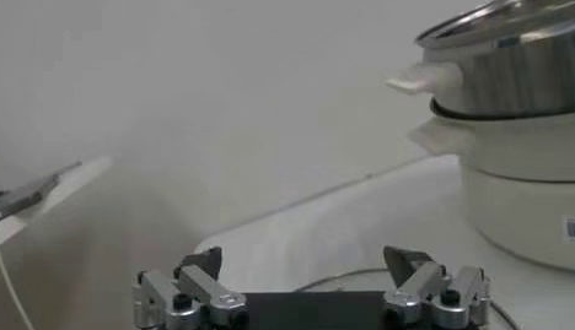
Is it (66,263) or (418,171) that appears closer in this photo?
(418,171)

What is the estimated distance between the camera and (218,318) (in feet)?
0.506

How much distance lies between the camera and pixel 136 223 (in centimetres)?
73.9

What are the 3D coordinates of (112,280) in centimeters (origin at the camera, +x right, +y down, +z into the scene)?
(-33.6, 22.1, 76.9)

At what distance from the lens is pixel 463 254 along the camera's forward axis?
0.416m

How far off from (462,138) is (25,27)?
0.687m

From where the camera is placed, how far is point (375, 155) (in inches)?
27.52

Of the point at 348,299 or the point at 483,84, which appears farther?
the point at 483,84

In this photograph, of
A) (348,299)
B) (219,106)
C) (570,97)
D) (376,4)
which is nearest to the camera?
(348,299)

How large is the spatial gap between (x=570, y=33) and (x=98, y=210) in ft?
2.387

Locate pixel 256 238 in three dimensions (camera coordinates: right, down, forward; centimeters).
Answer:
(-5.0, 11.7, 64.8)

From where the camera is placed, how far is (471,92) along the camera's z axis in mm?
334

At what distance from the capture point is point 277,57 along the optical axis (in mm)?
658

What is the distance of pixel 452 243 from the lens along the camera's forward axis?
44.1 centimetres

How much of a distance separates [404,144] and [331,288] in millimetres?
339

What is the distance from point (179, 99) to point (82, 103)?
0.555ft

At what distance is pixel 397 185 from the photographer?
633mm

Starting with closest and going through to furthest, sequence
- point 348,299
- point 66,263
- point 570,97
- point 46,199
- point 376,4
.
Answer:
1. point 348,299
2. point 570,97
3. point 46,199
4. point 376,4
5. point 66,263

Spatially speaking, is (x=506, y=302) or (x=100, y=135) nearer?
(x=506, y=302)

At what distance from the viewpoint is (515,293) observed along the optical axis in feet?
1.123

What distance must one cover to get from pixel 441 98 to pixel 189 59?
1.393ft

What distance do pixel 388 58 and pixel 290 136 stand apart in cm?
20.5

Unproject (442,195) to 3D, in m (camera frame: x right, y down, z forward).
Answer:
(0.209, 0.041, 0.548)
